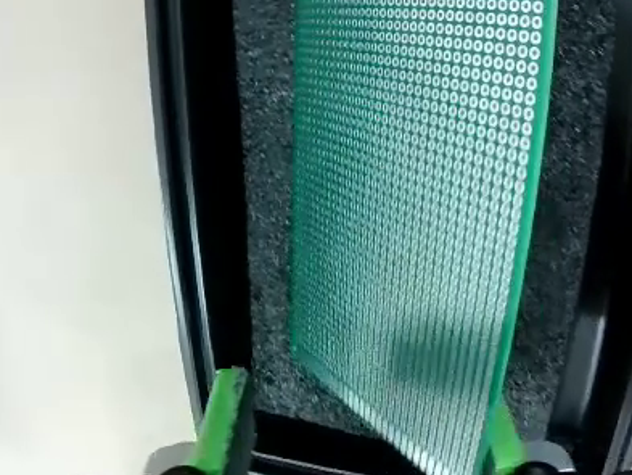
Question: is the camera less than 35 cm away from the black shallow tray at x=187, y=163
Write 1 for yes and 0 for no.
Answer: 1

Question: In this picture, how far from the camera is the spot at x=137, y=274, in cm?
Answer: 21.0 cm

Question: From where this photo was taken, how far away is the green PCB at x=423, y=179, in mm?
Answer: 116 mm

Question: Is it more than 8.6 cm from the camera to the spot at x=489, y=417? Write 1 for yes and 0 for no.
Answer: 1

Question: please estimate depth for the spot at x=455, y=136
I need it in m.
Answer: 0.107 m

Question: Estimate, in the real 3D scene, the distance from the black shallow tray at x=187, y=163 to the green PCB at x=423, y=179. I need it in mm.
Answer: 70 mm

